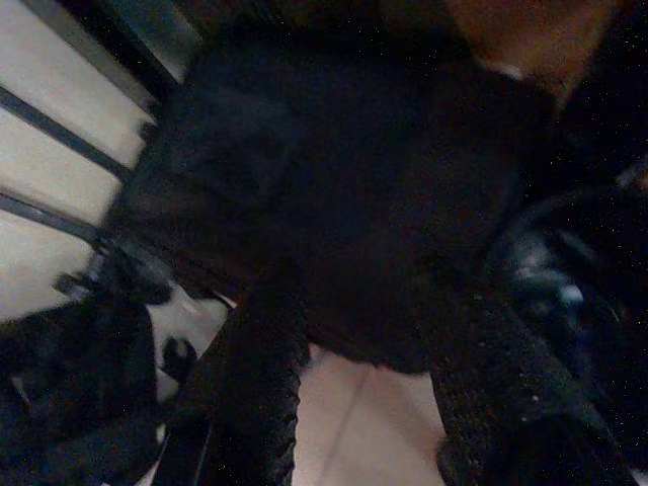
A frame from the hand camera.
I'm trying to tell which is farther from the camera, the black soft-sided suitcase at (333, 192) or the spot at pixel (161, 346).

The spot at pixel (161, 346)

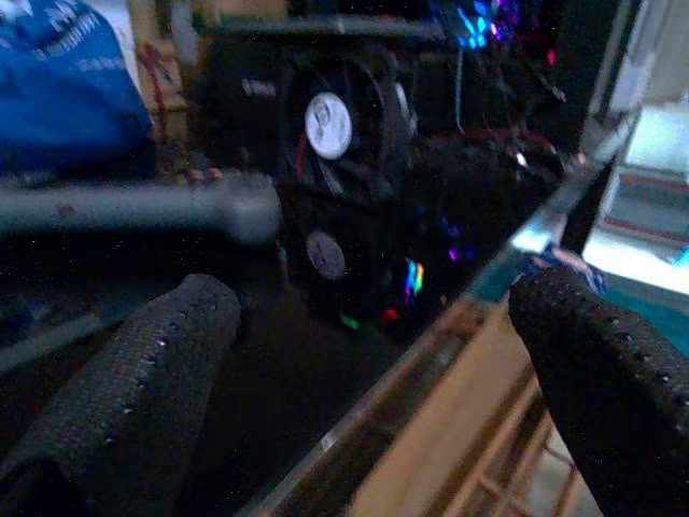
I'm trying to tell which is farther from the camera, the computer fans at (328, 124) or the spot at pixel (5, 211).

The computer fans at (328, 124)

